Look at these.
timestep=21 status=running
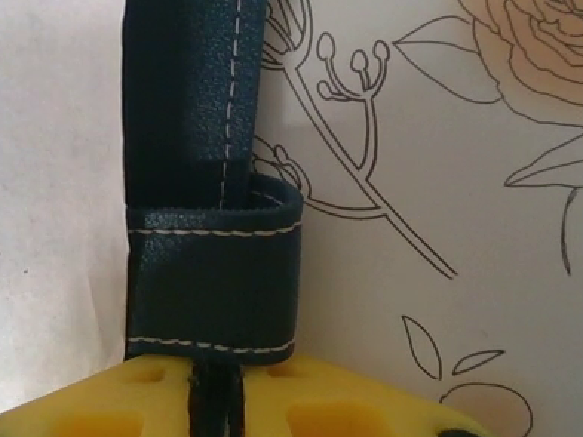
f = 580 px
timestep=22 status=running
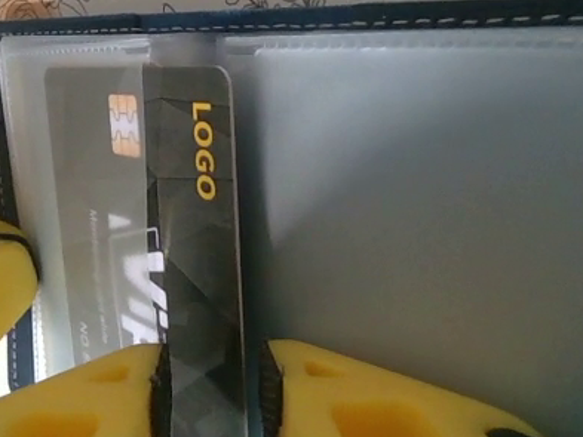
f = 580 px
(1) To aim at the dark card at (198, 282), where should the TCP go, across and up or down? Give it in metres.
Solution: 0.003 left, 0.011 up
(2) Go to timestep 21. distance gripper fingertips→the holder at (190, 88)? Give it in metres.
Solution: 0.046
